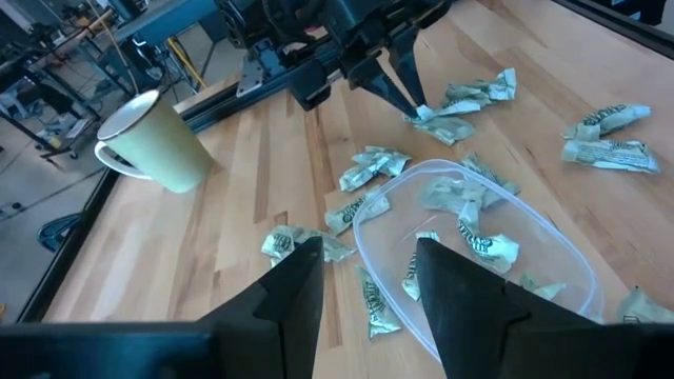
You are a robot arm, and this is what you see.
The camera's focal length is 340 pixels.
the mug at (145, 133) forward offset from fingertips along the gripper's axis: 31.2 centimeters
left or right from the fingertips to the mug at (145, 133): left
